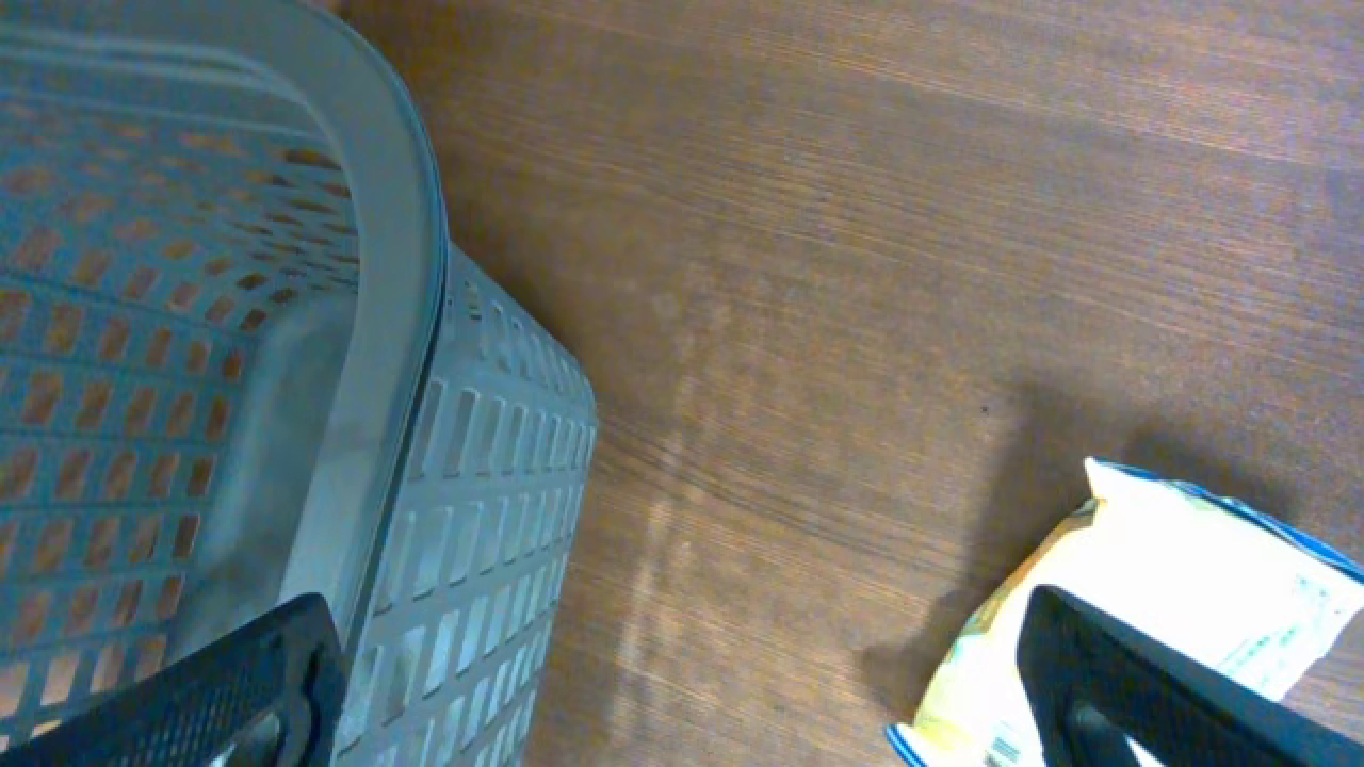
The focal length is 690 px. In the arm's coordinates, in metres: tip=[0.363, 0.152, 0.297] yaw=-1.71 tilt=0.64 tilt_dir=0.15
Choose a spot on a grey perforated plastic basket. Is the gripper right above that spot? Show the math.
Grey perforated plastic basket: pixel (301, 414)
Spot straight below the gripper: (794, 529)
Offset right in the picture ≈ -0.306 m
Offset up in the picture ≈ 0.065 m
Picture right, in the arm's axes = (cos(yaw), sin(yaw)) = (cos(-1.71), sin(-1.71)) = (-0.139, -0.990)
Picture up, in the arm's axes = (-sin(yaw), cos(yaw)) = (0.990, -0.139)
Move = offset right × picture right + offset up × picture up = -0.306 × (-0.139, -0.990) + 0.065 × (0.990, -0.139) = (0.107, 0.294) m
Target = tip + move = (0.363, 0.152) + (0.107, 0.294) = (0.470, 0.446) m
Distance to move = √(0.107² + 0.294²) = 0.313 m
Lined up (within 0.02 m)? 0.313 ≥ 0.02, so no
